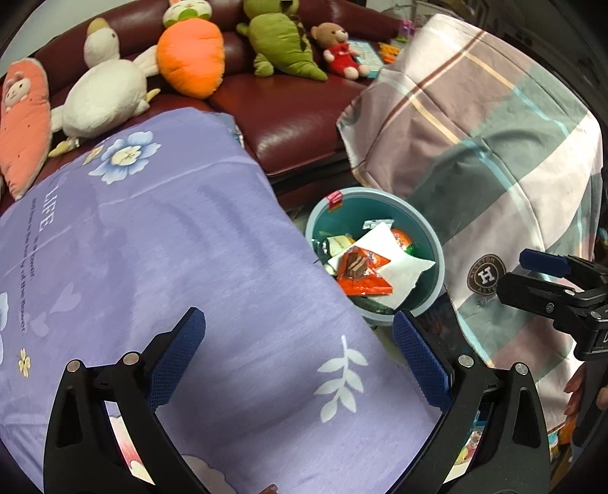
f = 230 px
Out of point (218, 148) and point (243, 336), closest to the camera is point (243, 336).
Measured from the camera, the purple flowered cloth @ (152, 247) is 21.6 cm away.
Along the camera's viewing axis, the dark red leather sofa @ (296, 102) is 57.1 cm out.
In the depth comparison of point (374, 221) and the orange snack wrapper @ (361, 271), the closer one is the orange snack wrapper @ (361, 271).
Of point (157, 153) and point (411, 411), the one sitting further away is point (157, 153).
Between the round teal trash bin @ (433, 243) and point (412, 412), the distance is 27.8 cm.
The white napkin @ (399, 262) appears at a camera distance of 34.6 cm.
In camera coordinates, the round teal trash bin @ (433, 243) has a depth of 34.9 cm.
